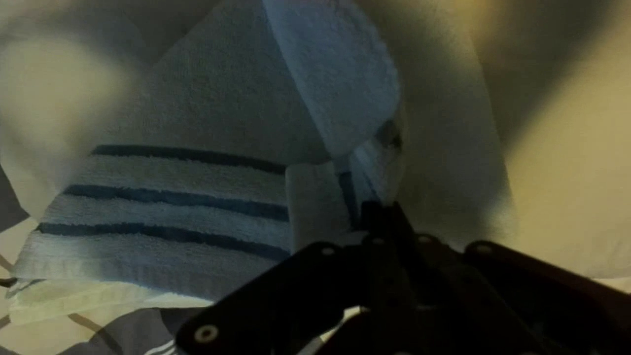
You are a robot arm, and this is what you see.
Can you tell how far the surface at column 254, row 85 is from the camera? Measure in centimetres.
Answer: 20.0 cm
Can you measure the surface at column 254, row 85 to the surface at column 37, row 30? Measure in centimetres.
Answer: 14.1 cm
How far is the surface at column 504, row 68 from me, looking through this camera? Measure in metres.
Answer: 0.240 m
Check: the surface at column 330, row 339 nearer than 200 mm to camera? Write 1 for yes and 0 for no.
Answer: 1
